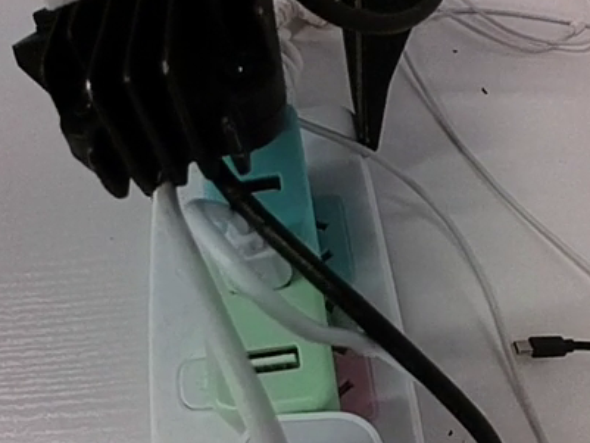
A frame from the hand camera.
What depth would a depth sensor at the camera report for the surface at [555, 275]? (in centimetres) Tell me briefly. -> The camera is 20.9 centimetres from the surface at [555, 275].
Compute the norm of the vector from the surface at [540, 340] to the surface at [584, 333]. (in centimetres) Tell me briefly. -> 2.8 centimetres or so.
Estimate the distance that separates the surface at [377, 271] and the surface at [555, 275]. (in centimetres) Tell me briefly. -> It's about 8.6 centimetres.
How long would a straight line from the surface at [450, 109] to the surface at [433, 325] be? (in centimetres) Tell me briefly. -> Roughly 11.7 centimetres in a straight line.
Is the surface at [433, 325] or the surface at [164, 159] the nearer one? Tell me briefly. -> Pretty sure it's the surface at [164, 159].
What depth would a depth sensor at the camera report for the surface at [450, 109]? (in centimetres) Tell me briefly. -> Close to 25.0 centimetres.
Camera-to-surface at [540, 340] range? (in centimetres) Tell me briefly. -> About 19.0 centimetres from the camera.
